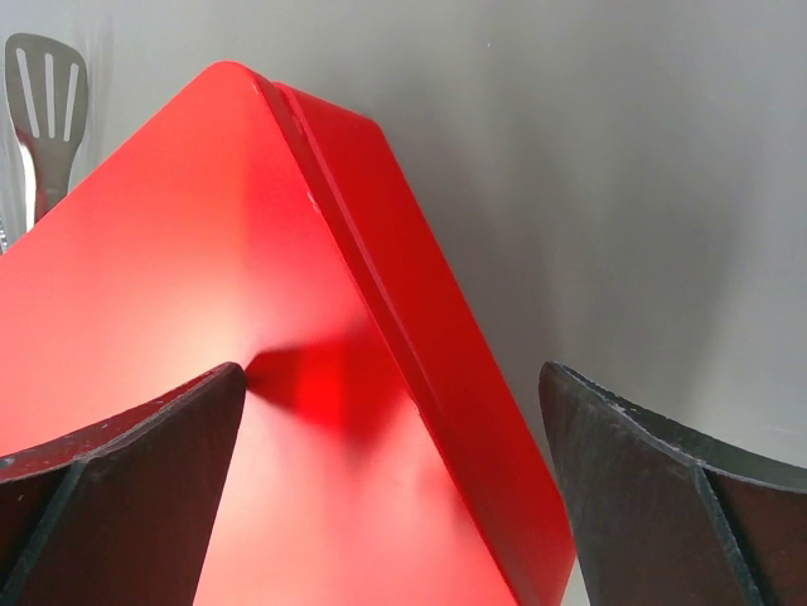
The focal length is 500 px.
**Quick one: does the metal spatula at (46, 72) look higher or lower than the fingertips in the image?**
In the image, the metal spatula at (46, 72) appears higher than the fingertips.

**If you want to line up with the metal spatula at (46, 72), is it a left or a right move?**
From what I can see, left.

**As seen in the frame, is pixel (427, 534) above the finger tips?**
No.

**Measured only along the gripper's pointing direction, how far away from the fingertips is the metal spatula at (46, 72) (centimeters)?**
Roughly 20.4 centimeters.

